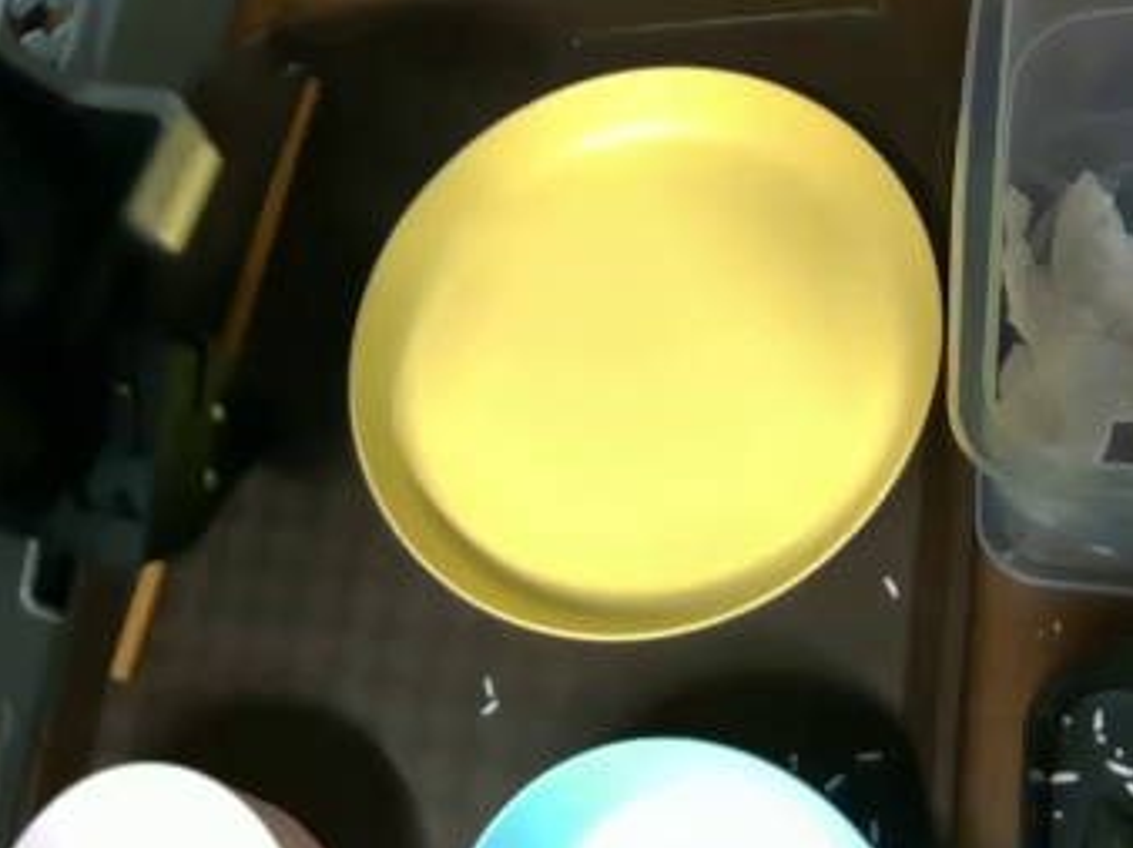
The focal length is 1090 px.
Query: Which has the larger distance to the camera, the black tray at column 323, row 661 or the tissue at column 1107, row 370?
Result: the black tray
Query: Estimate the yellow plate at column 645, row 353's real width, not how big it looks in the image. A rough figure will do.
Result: 7 in
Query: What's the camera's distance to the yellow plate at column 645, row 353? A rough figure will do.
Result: 14 in
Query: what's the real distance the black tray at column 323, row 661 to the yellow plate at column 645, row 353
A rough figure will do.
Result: 6 in
